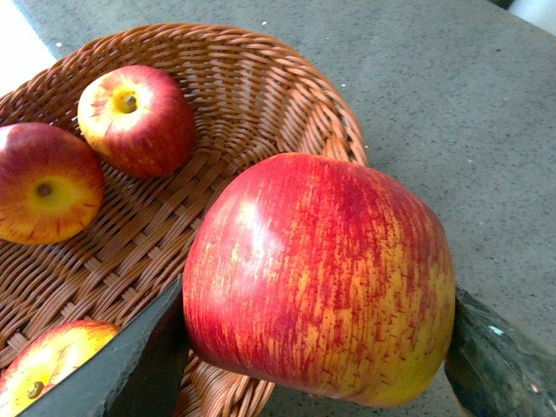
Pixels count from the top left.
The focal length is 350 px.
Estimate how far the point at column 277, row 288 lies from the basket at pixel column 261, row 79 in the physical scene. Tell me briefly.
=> The distance is about 21.4 cm.
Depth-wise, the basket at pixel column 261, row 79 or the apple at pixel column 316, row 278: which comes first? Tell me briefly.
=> Should be the apple.
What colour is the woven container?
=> The woven container is brown.
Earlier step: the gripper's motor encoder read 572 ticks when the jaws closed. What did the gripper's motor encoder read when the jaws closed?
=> The encoder read 572 ticks when the jaws closed.
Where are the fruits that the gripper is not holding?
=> In the wicker basket
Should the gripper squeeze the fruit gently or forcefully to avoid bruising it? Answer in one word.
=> Gently
